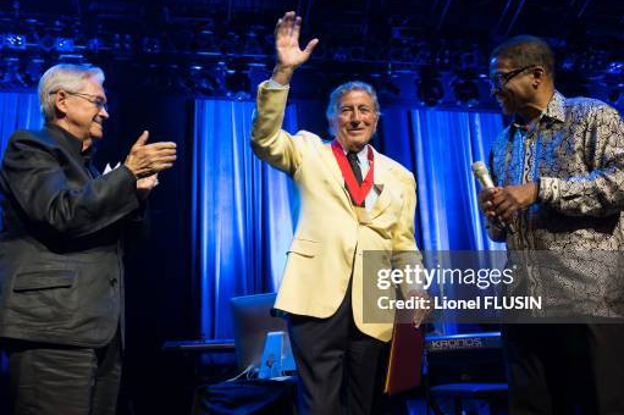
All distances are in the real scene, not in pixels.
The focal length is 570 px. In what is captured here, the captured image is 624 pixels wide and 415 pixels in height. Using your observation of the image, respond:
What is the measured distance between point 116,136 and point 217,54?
50.0 inches

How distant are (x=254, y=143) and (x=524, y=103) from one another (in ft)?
2.88

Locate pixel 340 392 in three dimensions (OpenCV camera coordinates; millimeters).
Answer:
(91, 604, 1866)

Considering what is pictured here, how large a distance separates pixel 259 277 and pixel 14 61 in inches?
117

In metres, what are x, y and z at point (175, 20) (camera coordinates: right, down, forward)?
(-1.27, -1.74, 5.24)

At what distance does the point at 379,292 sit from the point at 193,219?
3.75 metres

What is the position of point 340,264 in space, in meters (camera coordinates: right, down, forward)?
(0.09, 0.19, 1.89)

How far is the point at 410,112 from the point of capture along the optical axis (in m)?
6.27

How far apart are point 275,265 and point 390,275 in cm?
363

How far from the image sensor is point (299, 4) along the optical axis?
208 inches

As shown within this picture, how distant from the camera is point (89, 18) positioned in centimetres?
488

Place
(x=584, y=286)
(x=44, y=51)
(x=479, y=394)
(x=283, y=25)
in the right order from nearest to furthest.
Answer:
(x=584, y=286)
(x=283, y=25)
(x=479, y=394)
(x=44, y=51)

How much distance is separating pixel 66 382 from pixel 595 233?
1.47m

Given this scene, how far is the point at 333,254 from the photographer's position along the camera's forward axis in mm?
1900

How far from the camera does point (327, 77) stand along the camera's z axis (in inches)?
219

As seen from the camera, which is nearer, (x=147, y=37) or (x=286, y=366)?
(x=286, y=366)

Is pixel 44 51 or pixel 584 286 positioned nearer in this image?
pixel 584 286

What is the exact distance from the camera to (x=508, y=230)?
1.78 meters

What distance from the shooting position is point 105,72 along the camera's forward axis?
17.1 ft

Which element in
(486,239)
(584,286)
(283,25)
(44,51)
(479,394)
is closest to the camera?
(584,286)

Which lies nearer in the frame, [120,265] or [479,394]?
[120,265]

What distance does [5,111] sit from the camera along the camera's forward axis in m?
5.57

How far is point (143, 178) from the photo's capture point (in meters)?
1.71
